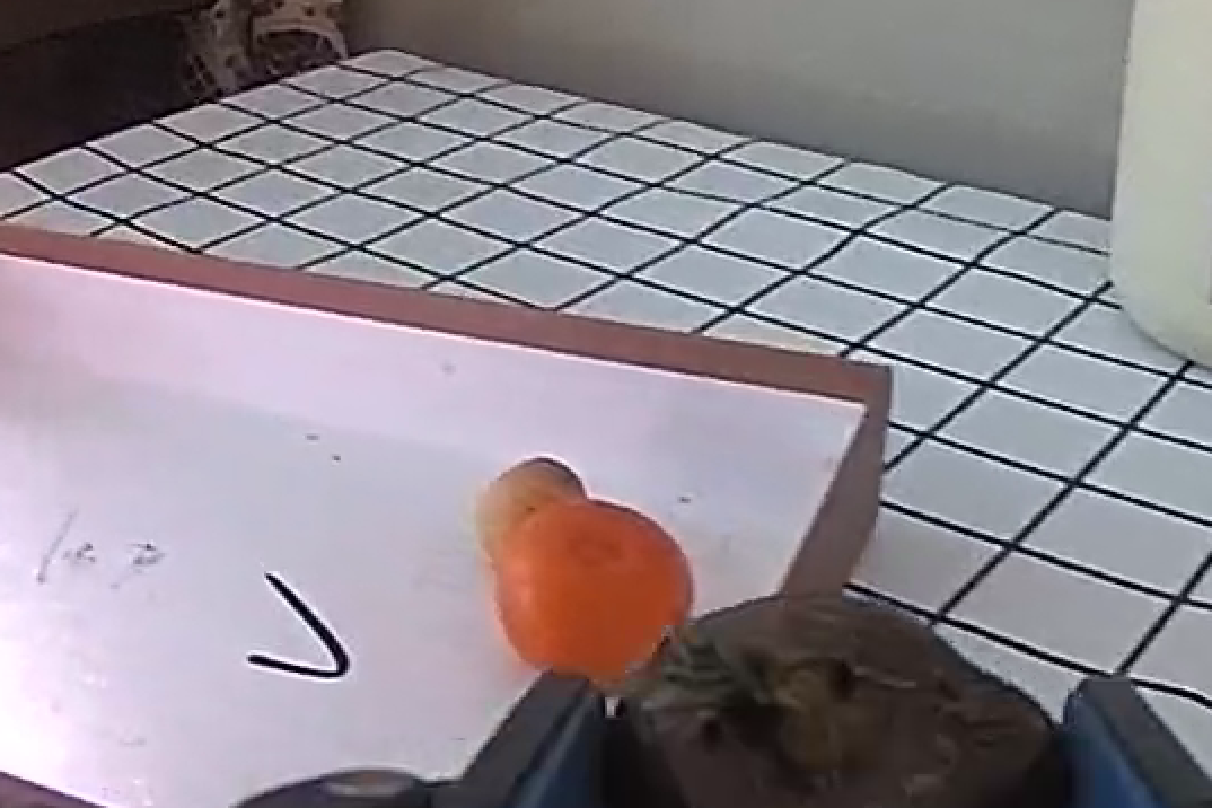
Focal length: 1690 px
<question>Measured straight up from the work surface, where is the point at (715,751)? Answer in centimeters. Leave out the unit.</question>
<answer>14.7</answer>
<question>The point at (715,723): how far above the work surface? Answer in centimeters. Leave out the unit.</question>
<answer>14.8</answer>
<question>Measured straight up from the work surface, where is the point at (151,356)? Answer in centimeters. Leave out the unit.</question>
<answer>1.8</answer>
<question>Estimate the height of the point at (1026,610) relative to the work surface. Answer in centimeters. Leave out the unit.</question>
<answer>0.0</answer>
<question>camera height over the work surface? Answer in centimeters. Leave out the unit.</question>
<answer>22.8</answer>
